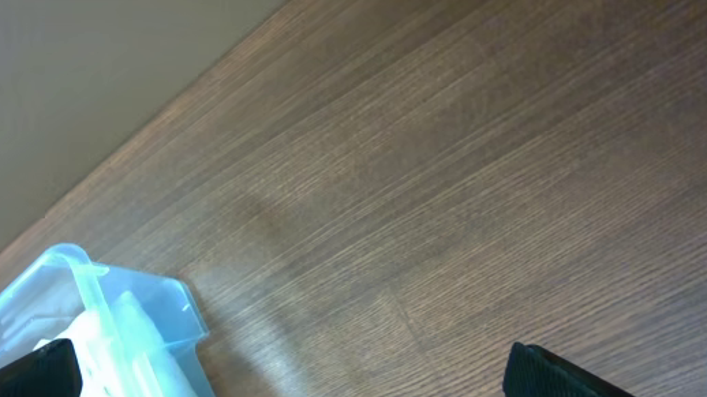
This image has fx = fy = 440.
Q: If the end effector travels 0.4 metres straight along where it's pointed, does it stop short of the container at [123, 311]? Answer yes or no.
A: no
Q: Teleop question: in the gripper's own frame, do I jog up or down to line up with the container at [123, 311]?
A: It's down in the gripper's frame.
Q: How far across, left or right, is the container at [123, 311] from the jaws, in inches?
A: Maybe 5.0 inches left.
